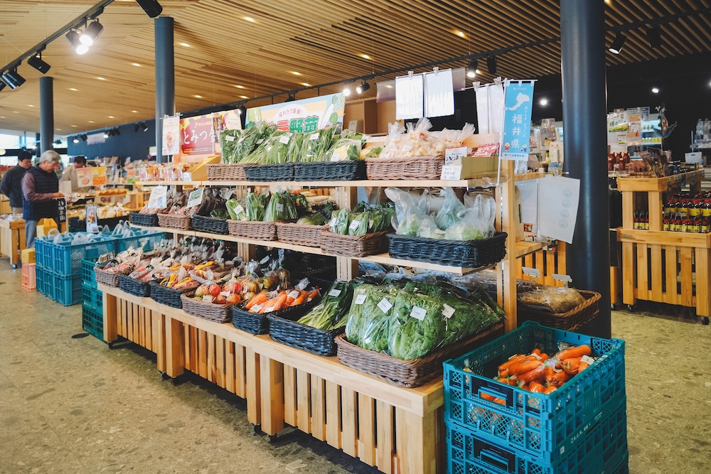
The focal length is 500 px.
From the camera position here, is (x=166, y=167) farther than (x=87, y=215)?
No

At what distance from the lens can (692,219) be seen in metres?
4.72

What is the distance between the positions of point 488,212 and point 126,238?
5.10 m

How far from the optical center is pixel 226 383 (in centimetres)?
325

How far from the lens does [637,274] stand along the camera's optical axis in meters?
5.09

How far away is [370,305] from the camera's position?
236 centimetres

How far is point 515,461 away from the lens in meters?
1.85

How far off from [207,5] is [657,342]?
5.84 metres

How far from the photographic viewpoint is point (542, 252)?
18.2ft

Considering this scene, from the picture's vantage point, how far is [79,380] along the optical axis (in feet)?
12.1

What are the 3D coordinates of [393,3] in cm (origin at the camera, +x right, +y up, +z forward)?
(45, 275, 592)

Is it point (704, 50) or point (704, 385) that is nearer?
point (704, 385)

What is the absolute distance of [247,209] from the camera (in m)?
3.35

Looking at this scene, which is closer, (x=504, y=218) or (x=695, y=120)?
(x=504, y=218)

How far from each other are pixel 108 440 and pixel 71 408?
597mm

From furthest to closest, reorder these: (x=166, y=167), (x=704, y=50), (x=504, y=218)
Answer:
1. (x=704, y=50)
2. (x=166, y=167)
3. (x=504, y=218)

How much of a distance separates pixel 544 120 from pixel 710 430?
6466 mm

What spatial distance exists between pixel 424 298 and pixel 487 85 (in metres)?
1.05

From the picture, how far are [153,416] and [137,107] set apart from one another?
1322 cm

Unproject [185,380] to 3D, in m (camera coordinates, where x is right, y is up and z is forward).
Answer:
(-1.24, -1.05, 3.66)

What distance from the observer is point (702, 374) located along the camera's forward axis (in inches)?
136

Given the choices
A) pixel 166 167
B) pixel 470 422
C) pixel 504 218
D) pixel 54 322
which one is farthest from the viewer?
pixel 54 322

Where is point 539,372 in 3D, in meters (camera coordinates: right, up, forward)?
(0.75, -0.55, 2.05)
